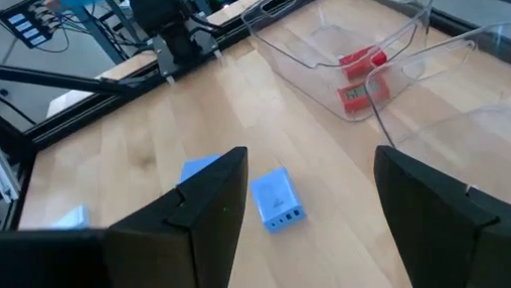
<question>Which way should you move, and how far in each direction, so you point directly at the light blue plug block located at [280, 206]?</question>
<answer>left by 1.6 centimetres, down by 17.2 centimetres</answer>
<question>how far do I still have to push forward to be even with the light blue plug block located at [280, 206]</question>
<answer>19.6 centimetres</answer>
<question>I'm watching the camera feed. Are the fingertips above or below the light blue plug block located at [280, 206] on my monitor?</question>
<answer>above</answer>
